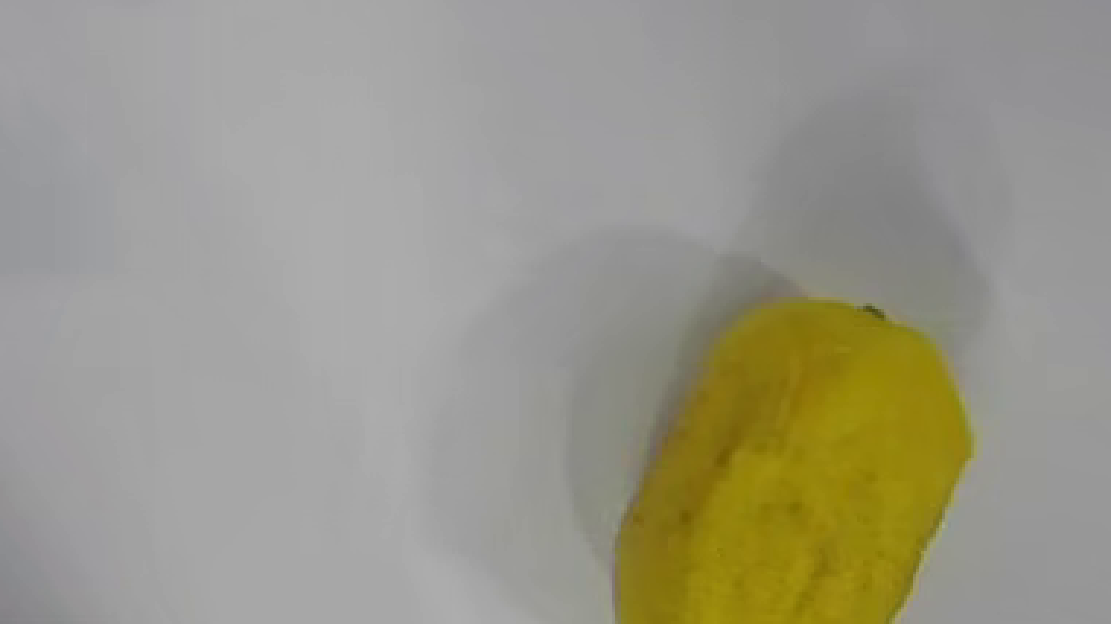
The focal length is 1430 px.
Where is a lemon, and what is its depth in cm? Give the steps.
Position in the image: (791, 517)
Endpoints: (655, 456), (916, 580)
Span in pixels = sqrt((916 - 655)**2 + (580 - 456)**2) = 289 px
True span ~ 4.7 cm
Depth = focal length * true span / span in pixels = 1430 * 4.7 / 289 = 23.3 cm
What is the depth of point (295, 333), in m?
0.247
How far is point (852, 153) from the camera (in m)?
0.244
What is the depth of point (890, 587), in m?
0.216
